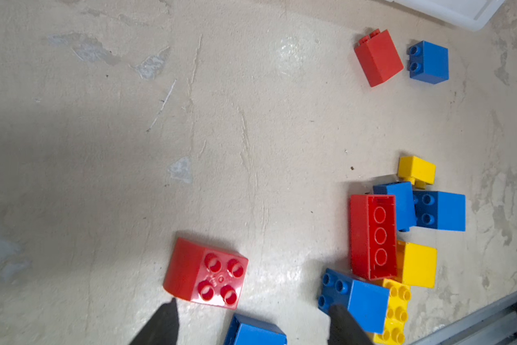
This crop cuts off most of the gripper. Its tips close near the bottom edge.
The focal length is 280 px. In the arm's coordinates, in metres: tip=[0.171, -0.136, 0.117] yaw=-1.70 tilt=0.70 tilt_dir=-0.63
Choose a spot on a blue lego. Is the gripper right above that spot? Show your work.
Blue lego: pixel (255, 341)
Going straight down, the gripper lands at: (199, 268)
Gap right in the picture ≈ 0.041 m
Gap up in the picture ≈ -0.051 m
Picture right, in the arm's axes = (cos(yaw), sin(yaw)) = (cos(-1.70), sin(-1.70)) = (-0.129, -0.992)
Picture up, in the arm's axes = (-sin(yaw), cos(yaw)) = (0.992, -0.129)
Move = gap right × picture right + gap up × picture up = 0.041 × (-0.129, -0.992) + (-0.051) × (0.992, -0.129) = (-0.056, -0.034) m
Target = tip + move = (0.171, -0.136) + (-0.056, -0.034) = (0.115, -0.170) m
Distance to move = √((-0.056)² + (-0.034)²) = 0.066 m
Lined up (within 0.02 m)? 0.066 ≥ 0.02, so no
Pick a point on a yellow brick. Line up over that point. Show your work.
Yellow brick: pixel (414, 170)
Going straight down, the gripper lands at: (199, 268)
Gap right in the picture ≈ 0.202 m
Gap up in the picture ≈ 0.066 m
Picture right, in the arm's axes = (cos(yaw), sin(yaw)) = (cos(-1.70), sin(-1.70)) = (-0.129, -0.992)
Picture up, in the arm's axes = (-sin(yaw), cos(yaw)) = (0.992, -0.129)
Move = gap right × picture right + gap up × picture up = 0.202 × (-0.129, -0.992) + 0.066 × (0.992, -0.129) = (0.039, -0.209) m
Target = tip + move = (0.171, -0.136) + (0.039, -0.209) = (0.210, -0.345) m
Distance to move = √(0.039² + (-0.209)²) = 0.213 m
Lined up already (within 0.02 m)? 0.213 ≥ 0.02, so no
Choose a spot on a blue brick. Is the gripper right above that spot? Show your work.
Blue brick: pixel (428, 66)
Going straight down, the gripper lands at: (199, 268)
Gap right in the picture ≈ 0.226 m
Gap up in the picture ≈ 0.164 m
Picture right, in the arm's axes = (cos(yaw), sin(yaw)) = (cos(-1.70), sin(-1.70)) = (-0.129, -0.992)
Picture up, in the arm's axes = (-sin(yaw), cos(yaw)) = (0.992, -0.129)
Move = gap right × picture right + gap up × picture up = 0.226 × (-0.129, -0.992) + 0.164 × (0.992, -0.129) = (0.134, -0.245) m
Target = tip + move = (0.171, -0.136) + (0.134, -0.245) = (0.305, -0.381) m
Distance to move = √(0.134² + (-0.245)²) = 0.279 m
Lined up (within 0.02 m)? 0.279 ≥ 0.02, so no
